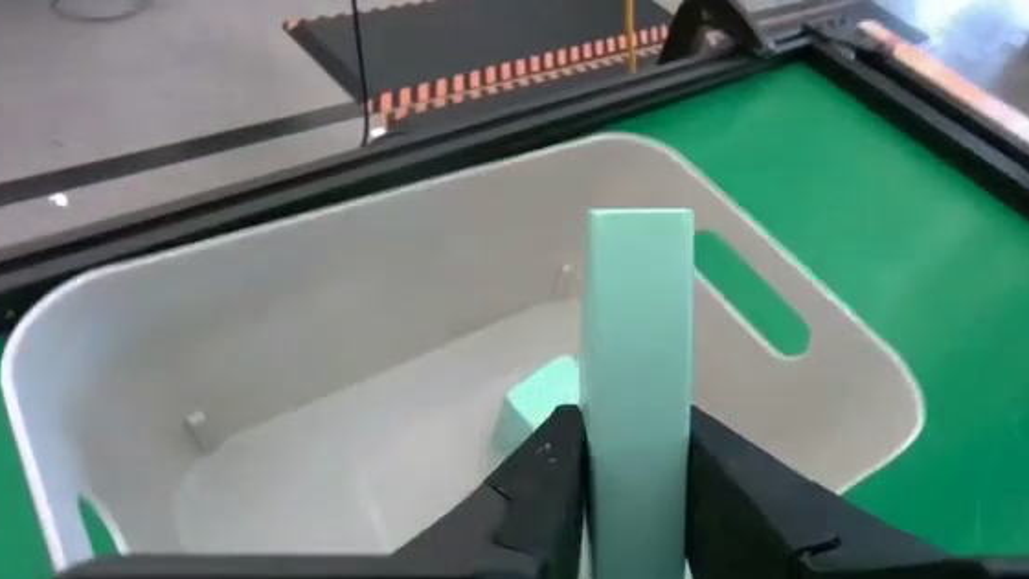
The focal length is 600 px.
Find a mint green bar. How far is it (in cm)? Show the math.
Location: (636, 394)
Edges: (580, 406), (687, 407)
Size in the image = sqrt((687 - 580)^2 + (407 - 406)^2) = 107 px
Actual size ≈ 1.6 cm
Distance = focal length * actual size / size in the image = 600 * 1.6 / 107 = 9.0 cm
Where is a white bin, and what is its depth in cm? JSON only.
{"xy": [344, 442], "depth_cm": 20.3}
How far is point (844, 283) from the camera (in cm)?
32.7
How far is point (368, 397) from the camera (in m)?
0.215
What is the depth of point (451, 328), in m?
0.232
